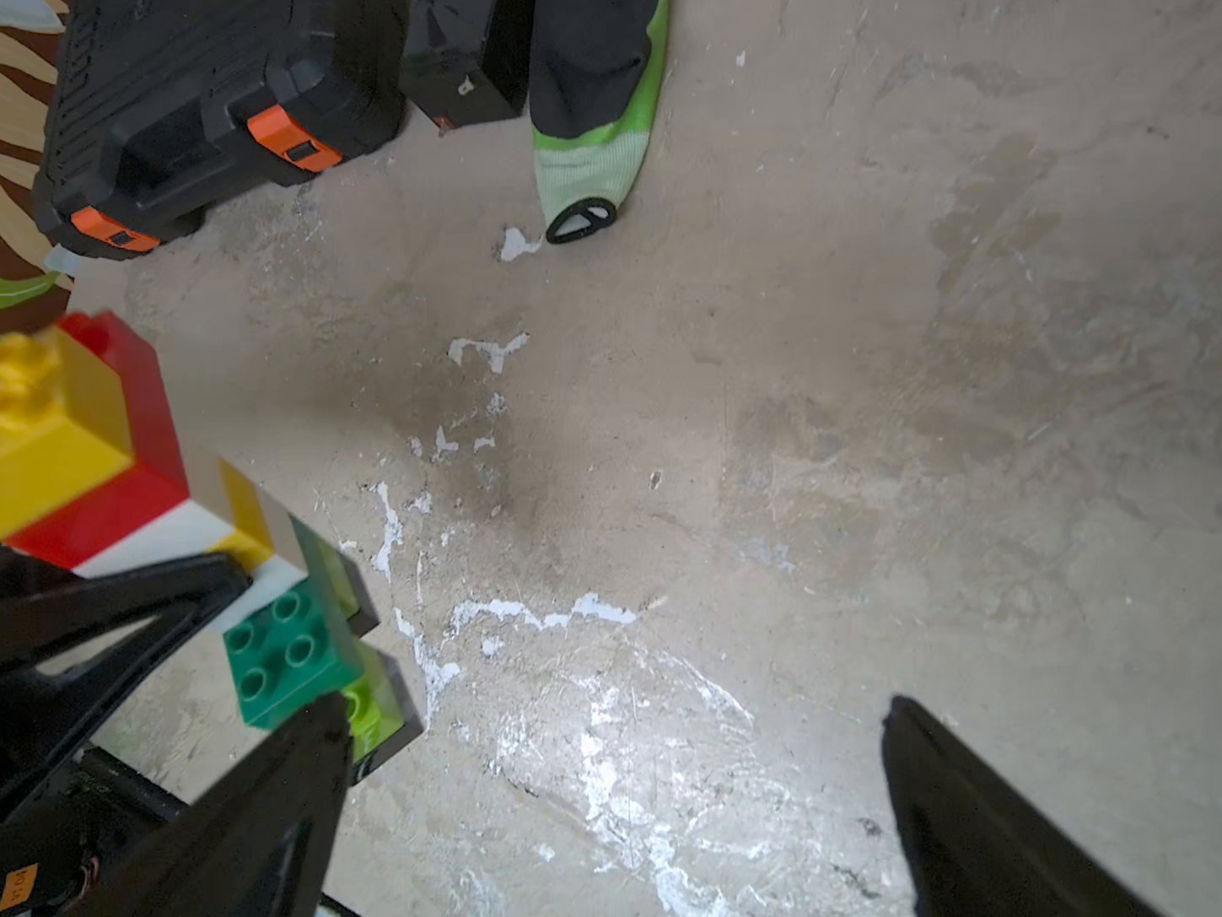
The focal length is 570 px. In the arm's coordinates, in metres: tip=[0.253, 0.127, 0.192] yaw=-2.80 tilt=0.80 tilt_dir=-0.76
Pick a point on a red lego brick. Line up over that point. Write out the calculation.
Red lego brick: at (64, 539)
Where the gripper would land: (777, 621)
Offset right in the picture ≈ -0.133 m
Offset up in the picture ≈ 0.029 m
Picture right, in the arm's axes = (cos(yaw), sin(yaw)) = (cos(-2.80), sin(-2.80)) = (-0.942, -0.335)
Picture up, in the arm's axes = (-sin(yaw), cos(yaw)) = (0.335, -0.942)
Move = offset right * picture right + offset up * picture up = -0.133 * (-0.942, -0.335) + 0.029 * (0.335, -0.942) = (0.135, 0.017) m
New position = tip + move = (0.253, 0.127) + (0.135, 0.017) = (0.388, 0.144) m
Distance to move = sqrt(0.135^2 + 0.017^2) = 0.136 m
Already lined up (within 0.02 m)? 0.136 >= 0.02, so no
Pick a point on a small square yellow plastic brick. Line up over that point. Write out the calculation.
Small square yellow plastic brick: at (19, 429)
Where the gripper would land: (777, 621)
Offset right in the picture ≈ -0.118 m
Offset up in the picture ≈ 0.050 m
Picture right, in the arm's axes = (cos(yaw), sin(yaw)) = (cos(-2.80), sin(-2.80)) = (-0.942, -0.335)
Picture up, in the arm's axes = (-sin(yaw), cos(yaw)) = (0.335, -0.942)
Move = offset right * picture right + offset up * picture up = -0.118 * (-0.942, -0.335) + 0.050 * (0.335, -0.942) = (0.128, -0.008) m
New position = tip + move = (0.253, 0.127) + (0.128, -0.008) = (0.381, 0.119) m
Distance to move = sqrt(0.128^2 + (-0.008)^2) = 0.128 m
Already lined up (within 0.02 m)? 0.128 >= 0.02, so no
